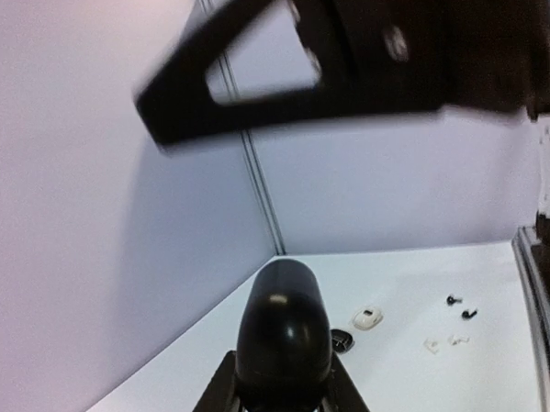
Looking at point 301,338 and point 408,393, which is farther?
point 408,393

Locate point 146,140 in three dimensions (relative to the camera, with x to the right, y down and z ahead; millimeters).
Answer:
(-297, -150, 671)

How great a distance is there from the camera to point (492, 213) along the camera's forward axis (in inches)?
25.93

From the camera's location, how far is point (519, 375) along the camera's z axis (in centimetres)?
28.7

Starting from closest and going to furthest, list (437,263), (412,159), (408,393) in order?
(408,393), (437,263), (412,159)

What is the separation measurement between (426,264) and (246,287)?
1.542 ft

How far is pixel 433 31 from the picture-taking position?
63 mm

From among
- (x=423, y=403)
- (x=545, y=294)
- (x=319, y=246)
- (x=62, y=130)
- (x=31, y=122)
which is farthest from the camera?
(x=319, y=246)

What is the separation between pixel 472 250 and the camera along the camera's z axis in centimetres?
63.4

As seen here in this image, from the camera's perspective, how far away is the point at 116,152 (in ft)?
1.974

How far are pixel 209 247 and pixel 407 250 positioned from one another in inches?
20.22

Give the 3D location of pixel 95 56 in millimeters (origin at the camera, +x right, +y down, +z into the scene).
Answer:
(-397, -329, 559)

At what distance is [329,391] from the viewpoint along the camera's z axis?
2.76 inches

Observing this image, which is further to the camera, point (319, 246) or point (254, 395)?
point (319, 246)

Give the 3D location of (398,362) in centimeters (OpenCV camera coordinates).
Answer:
(18.8, 24.2, 41.5)

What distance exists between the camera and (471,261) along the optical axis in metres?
0.593

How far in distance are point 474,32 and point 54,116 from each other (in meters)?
0.652

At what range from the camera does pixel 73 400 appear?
0.437m

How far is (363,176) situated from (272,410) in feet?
2.633

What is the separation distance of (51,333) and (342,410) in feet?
1.954

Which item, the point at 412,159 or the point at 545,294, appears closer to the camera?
the point at 545,294

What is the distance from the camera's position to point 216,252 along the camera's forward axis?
2.678ft
